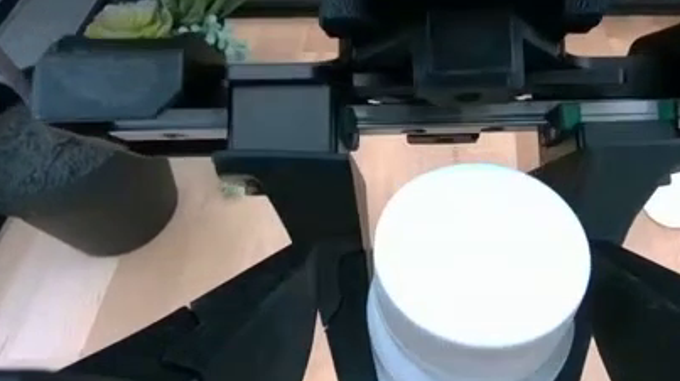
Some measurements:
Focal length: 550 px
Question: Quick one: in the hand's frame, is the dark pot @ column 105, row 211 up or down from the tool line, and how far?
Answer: down by 7.6 centimeters

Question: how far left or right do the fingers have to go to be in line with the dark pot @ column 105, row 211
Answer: left by 18.9 centimeters

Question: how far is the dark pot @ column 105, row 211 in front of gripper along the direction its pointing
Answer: 19.8 centimeters

